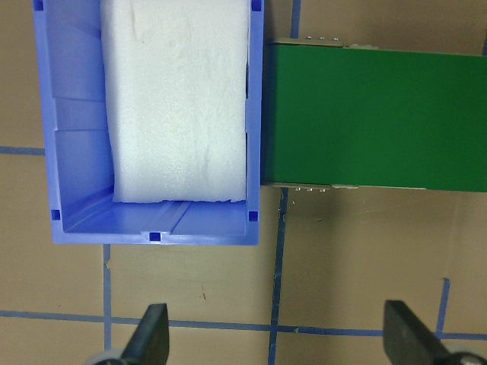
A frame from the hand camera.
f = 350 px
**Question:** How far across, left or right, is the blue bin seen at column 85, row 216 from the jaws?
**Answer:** That's 0.187 meters to the left.

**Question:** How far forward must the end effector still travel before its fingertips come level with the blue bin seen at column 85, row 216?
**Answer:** 0.221 meters more.

